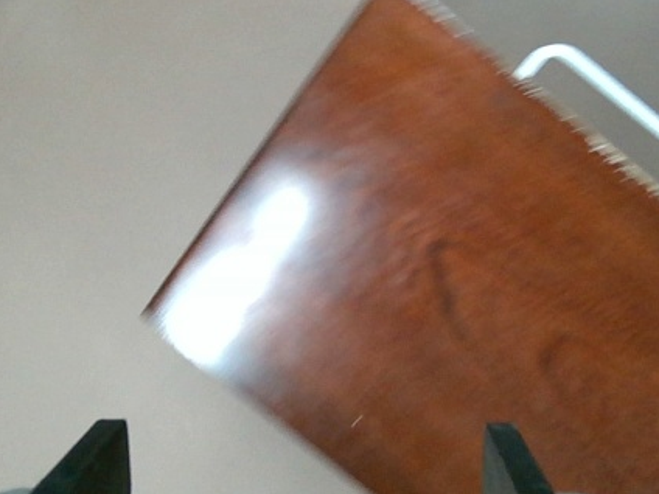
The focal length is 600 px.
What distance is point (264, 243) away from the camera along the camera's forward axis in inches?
14.34

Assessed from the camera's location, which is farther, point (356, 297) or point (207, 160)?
point (207, 160)

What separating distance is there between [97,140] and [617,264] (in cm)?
49.0

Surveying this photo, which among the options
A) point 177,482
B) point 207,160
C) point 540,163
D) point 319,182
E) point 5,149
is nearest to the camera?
point 540,163

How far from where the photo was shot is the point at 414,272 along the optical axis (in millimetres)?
350

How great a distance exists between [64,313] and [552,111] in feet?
1.812

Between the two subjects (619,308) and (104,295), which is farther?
(104,295)

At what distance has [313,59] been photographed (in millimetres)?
539

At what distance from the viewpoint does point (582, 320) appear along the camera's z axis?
1.107ft

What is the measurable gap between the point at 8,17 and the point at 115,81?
0.126 metres

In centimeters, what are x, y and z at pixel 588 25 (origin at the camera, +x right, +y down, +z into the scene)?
(21.5, -18.4, 48.6)

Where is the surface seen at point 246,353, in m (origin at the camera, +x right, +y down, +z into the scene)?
(-0.053, 0.067, 0.387)

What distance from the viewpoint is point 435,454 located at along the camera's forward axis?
0.378 meters

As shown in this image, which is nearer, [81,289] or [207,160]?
[207,160]

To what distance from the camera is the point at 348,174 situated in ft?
1.125

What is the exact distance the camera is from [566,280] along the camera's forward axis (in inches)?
13.13

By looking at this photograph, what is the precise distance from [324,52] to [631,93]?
0.873 feet

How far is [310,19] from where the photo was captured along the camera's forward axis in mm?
530

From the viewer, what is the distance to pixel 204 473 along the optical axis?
67.7 centimetres

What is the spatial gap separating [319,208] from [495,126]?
0.109m

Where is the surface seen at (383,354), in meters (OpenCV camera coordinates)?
(0.033, 0.065, 0.368)

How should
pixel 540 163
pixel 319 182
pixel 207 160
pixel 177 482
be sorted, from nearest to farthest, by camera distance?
pixel 540 163, pixel 319 182, pixel 207 160, pixel 177 482

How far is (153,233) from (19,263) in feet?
0.539
